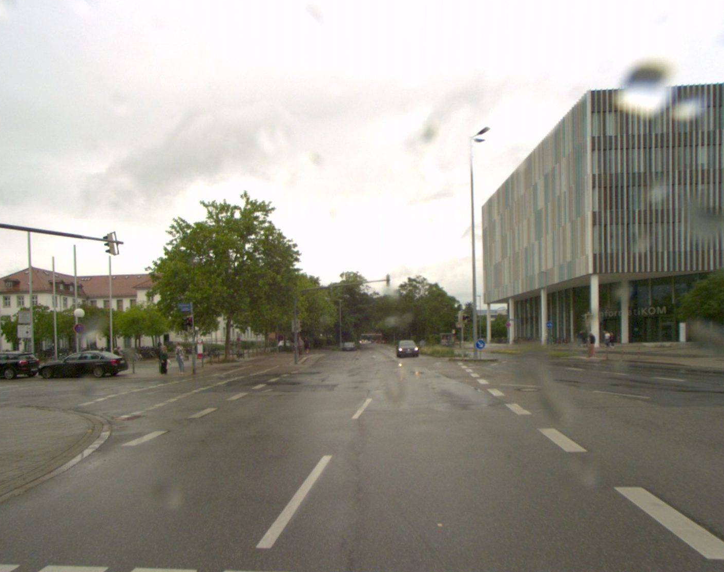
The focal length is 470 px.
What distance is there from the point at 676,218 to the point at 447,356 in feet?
114

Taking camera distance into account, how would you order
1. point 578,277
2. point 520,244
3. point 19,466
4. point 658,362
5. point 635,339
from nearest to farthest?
point 19,466
point 658,362
point 578,277
point 635,339
point 520,244

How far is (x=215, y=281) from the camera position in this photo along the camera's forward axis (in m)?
29.6

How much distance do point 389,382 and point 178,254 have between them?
22985mm

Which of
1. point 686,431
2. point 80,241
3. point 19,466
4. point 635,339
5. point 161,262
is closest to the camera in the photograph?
point 19,466

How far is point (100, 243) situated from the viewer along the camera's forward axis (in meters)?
17.0

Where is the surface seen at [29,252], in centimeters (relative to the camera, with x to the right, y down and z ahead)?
(-2353, -224, 3236)

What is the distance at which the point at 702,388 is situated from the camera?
13239 mm

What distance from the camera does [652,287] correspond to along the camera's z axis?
59242mm

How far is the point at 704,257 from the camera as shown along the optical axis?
2098 inches

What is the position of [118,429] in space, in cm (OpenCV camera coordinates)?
(-529, 308, 948)

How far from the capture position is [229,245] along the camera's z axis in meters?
31.2

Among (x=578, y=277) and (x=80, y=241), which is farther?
(x=578, y=277)

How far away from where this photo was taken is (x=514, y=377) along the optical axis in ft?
57.8

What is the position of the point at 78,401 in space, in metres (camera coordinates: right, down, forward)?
(-9.09, 3.66, 14.06)

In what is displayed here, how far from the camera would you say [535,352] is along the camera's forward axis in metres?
41.0

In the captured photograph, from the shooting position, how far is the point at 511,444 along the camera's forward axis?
6.86 metres

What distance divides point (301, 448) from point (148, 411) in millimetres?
6417

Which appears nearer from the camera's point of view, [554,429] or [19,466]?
[19,466]

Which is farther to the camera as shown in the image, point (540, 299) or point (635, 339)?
point (540, 299)

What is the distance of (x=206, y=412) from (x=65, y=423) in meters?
3.22

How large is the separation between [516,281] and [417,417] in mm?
72548

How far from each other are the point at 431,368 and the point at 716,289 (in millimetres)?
26998
